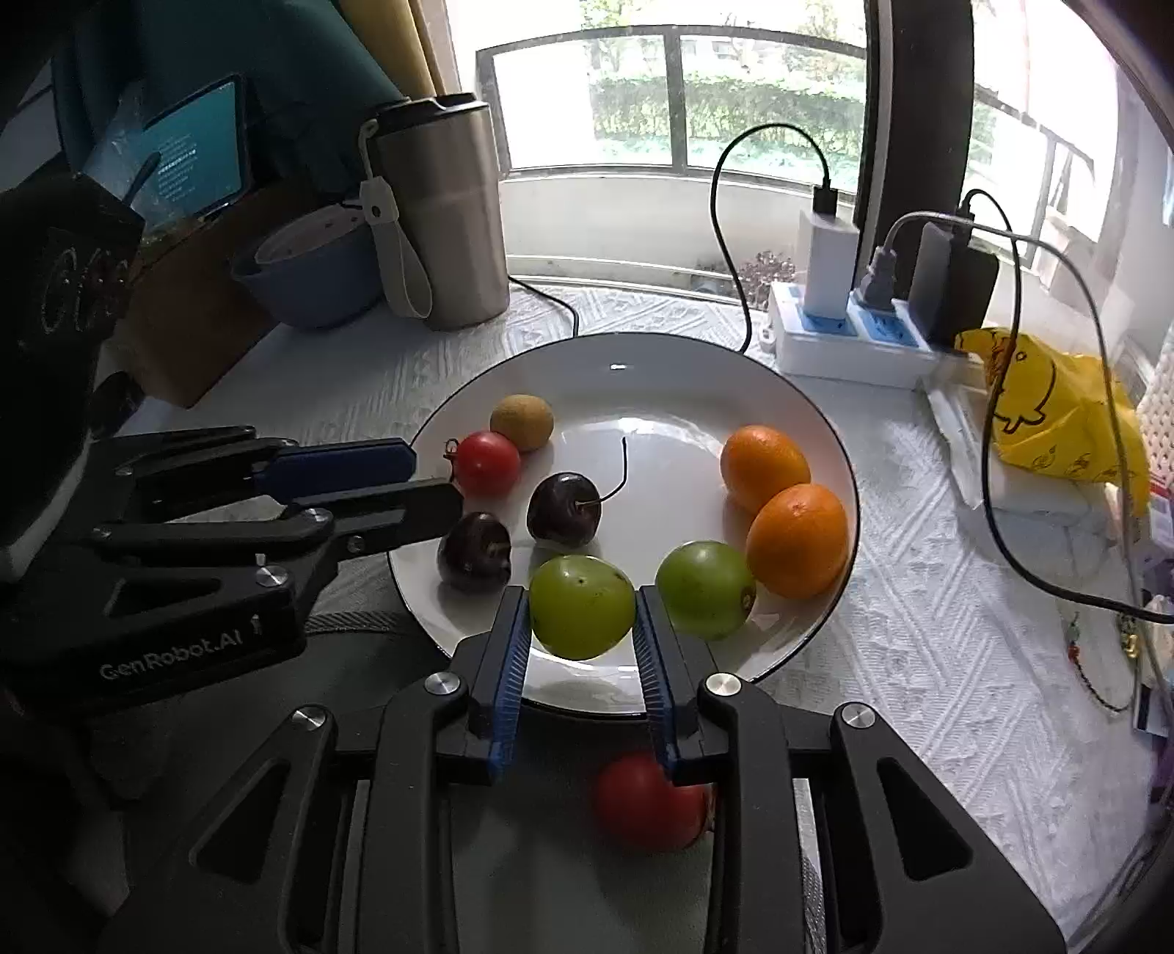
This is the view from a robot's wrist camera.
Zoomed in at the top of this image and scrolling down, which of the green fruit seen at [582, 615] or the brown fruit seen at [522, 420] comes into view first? the brown fruit
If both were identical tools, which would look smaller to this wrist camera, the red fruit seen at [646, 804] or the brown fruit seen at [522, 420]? the brown fruit
